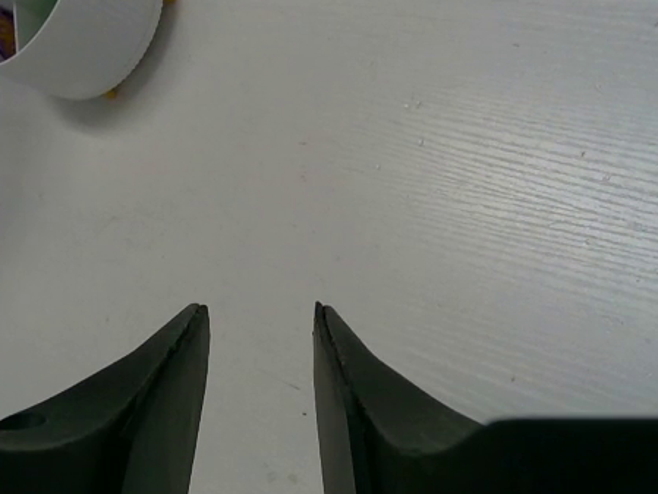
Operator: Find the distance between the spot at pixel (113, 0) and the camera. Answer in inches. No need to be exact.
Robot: That's 15 in.
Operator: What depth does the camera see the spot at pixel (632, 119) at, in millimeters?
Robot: Estimated at 279 mm.
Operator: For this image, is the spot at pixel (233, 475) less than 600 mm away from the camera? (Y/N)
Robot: Y.
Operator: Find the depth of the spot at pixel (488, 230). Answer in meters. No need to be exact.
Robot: Close to 0.30 m.
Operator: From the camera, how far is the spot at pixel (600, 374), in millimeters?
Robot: Roughly 270 mm.
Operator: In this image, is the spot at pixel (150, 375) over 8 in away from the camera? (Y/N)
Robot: N.
